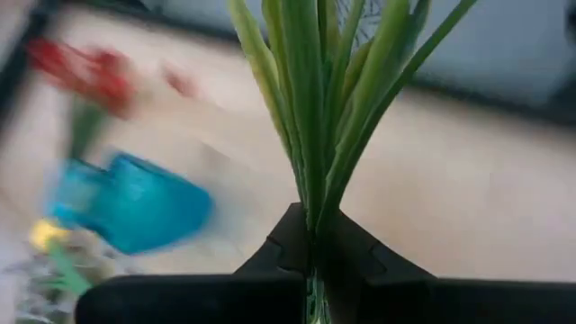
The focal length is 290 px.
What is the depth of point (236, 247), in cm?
28.6
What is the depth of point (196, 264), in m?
0.295
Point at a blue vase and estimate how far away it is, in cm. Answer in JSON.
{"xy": [130, 202], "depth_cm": 21.1}
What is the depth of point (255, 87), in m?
0.320
